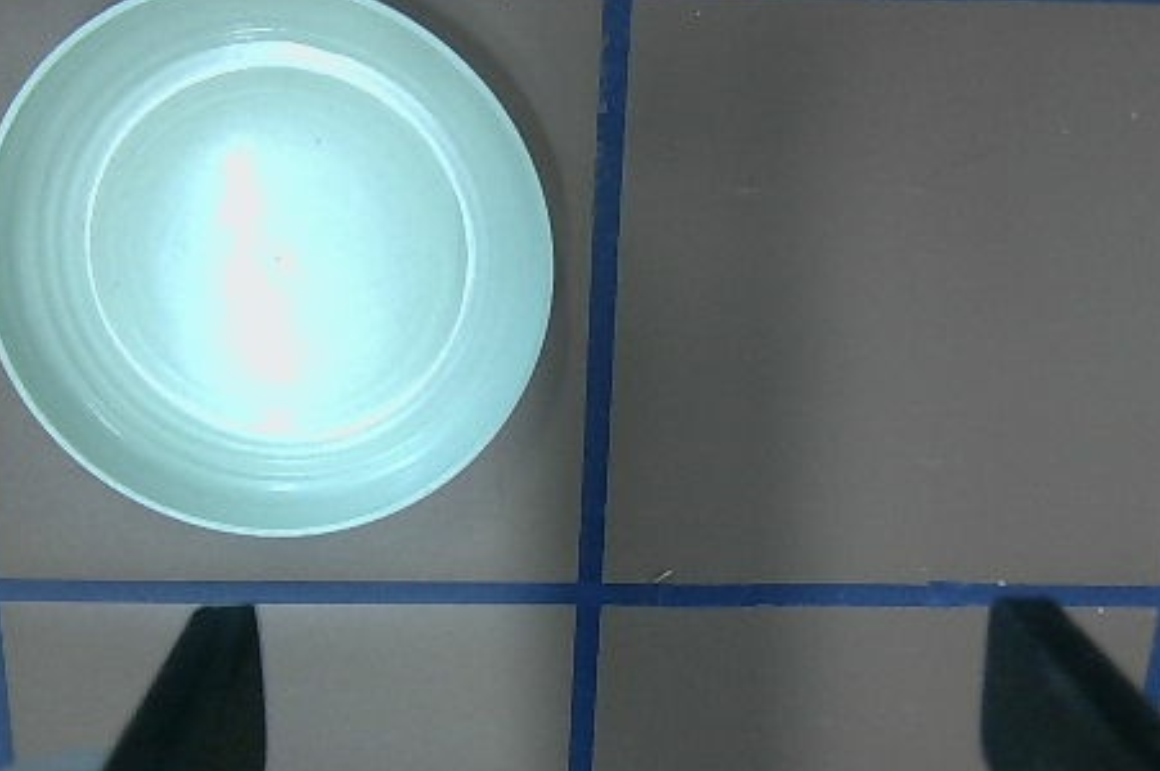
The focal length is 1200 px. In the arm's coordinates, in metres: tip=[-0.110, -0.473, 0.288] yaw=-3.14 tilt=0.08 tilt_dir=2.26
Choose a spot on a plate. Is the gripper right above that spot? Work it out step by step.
Plate: at (266, 248)
Spot straight below the gripper: (548, 245)
Gap right in the image ≈ -0.100 m
Gap up in the image ≈ -0.001 m
Image right, in the arm's axes = (cos(yaw), sin(yaw)) = (cos(-3.14), sin(-3.14)) = (-1.000, -0.002)
Image up, in the arm's axes = (-sin(yaw), cos(yaw)) = (0.002, -1.000)
Move = gap right × image right + gap up × image up = -0.100 × (-1.000, -0.002) + (-0.001) × (0.002, -1.000) = (0.100, 0.001) m
Target = tip + move = (-0.110, -0.473) + (0.100, 0.001) = (-0.010, -0.472) m
Distance to move = √(0.100² + 0.001²) = 0.100 m
Lined up (within 0.02 m)? 0.100 ≥ 0.02, so no
